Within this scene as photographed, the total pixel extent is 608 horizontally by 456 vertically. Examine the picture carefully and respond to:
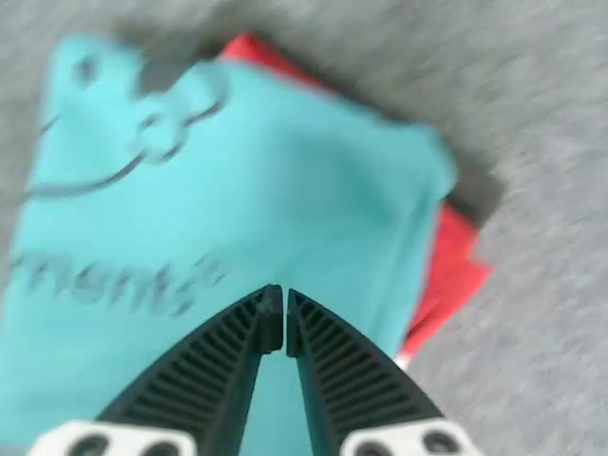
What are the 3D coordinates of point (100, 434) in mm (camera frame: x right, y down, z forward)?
(-36, 35, 72)

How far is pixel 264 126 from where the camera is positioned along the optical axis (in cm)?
19.2

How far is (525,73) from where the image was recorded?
0.225m

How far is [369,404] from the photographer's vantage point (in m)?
0.086

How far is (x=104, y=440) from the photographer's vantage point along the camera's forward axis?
0.236 ft

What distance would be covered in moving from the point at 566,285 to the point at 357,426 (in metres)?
0.212

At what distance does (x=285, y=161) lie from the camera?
195 mm

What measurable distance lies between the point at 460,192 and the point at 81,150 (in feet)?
0.589

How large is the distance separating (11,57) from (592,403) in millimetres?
356

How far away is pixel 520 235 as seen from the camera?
0.776 feet

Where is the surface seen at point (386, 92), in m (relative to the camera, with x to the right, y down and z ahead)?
(0.036, -0.067, 0.212)

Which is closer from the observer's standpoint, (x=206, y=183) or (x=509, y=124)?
(x=206, y=183)

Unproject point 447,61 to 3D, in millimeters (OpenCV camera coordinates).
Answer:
(68, -84, 217)

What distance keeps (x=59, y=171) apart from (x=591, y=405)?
1.030 ft

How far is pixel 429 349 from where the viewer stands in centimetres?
23.7

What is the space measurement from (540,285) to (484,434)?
0.302 feet

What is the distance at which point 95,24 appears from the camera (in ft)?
0.620

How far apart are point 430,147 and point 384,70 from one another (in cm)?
4.5

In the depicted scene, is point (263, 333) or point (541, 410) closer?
point (263, 333)

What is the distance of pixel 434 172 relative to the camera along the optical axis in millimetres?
207

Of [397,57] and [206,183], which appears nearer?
[206,183]

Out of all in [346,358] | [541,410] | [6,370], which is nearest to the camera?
[346,358]

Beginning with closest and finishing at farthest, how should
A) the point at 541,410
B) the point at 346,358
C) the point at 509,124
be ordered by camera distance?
the point at 346,358, the point at 509,124, the point at 541,410
